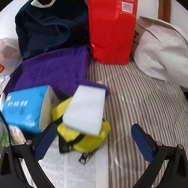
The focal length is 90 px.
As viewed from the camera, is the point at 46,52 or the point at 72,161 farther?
the point at 46,52

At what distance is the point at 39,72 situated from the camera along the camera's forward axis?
27.7 centimetres

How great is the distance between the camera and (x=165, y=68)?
16.5 centimetres

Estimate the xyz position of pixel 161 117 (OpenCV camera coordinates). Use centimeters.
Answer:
(15.2, 5.0, 15.3)

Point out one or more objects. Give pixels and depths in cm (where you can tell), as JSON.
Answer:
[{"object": "red paper bag", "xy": [112, 30], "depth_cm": 17.4}, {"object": "cream fabric bag", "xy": [167, 50]}, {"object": "white sponge block", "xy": [86, 110], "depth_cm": 12.1}, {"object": "blue tissue pack", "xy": [24, 107], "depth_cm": 12.6}]

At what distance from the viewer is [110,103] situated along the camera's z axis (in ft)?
0.612

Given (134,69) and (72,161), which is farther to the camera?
(134,69)

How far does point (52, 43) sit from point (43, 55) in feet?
0.236

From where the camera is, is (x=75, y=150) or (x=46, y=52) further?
(x=46, y=52)

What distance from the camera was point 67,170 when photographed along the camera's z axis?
0.107 m

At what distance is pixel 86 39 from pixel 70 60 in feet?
0.366

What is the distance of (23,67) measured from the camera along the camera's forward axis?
304mm

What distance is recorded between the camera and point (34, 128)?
4.39 inches

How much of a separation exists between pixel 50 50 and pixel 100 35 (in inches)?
8.73

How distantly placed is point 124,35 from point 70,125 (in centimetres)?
23.1

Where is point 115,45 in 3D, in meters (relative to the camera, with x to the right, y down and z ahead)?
(0.057, -0.132, 0.208)

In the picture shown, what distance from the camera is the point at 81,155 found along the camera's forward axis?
127mm

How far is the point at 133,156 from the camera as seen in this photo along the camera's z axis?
11.7 cm
